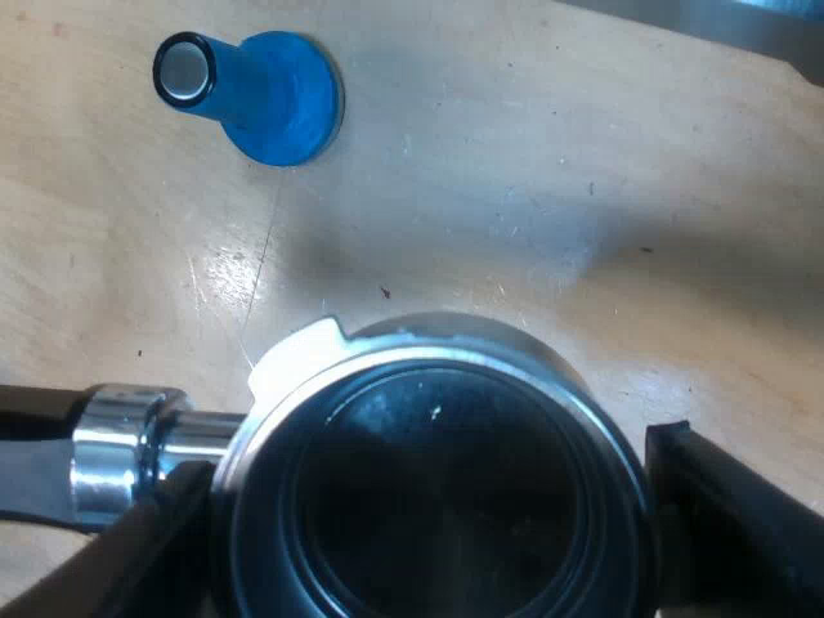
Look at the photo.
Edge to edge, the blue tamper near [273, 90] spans 4 centimetres.
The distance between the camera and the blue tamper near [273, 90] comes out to 28 centimetres.
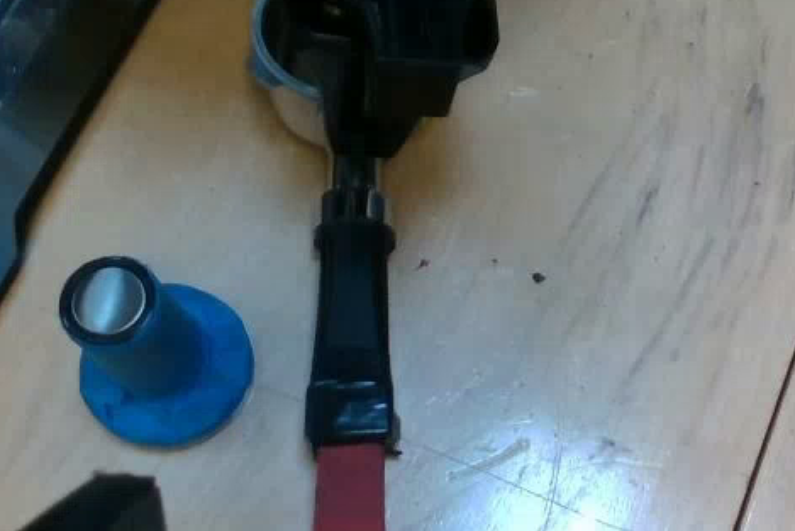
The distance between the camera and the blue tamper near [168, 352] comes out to 28 centimetres.
